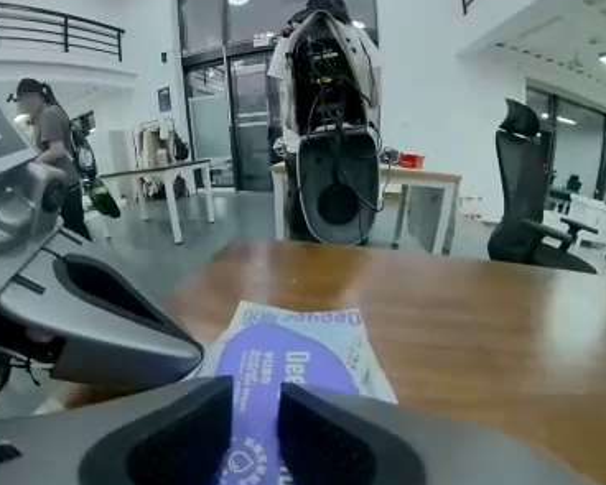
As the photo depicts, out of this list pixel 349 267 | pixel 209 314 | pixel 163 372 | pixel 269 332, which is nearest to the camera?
pixel 163 372

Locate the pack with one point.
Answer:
[308,329]

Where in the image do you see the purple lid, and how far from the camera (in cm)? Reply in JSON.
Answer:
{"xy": [251, 461], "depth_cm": 8.5}

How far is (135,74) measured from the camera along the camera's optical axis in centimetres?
351.4

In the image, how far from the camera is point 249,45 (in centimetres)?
336.2

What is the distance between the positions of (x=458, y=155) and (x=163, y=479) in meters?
4.206

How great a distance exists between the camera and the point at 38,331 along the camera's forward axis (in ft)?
0.179

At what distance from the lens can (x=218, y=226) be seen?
273.3cm

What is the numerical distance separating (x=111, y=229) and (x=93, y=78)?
2.707m

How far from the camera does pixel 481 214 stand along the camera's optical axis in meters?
3.479

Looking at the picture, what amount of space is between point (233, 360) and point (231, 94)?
4.625 meters

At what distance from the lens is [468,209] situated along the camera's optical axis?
11.446 feet

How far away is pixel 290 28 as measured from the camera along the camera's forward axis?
2.461 ft

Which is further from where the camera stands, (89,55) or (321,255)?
(89,55)

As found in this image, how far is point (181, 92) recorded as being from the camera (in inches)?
148.21

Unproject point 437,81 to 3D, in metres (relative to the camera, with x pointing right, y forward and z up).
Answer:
(1.917, 3.039, 2.225)

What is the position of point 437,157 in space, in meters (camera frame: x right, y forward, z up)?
(1.944, 3.390, 1.227)

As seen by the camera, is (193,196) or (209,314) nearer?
(209,314)

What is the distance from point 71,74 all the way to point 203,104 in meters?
2.280
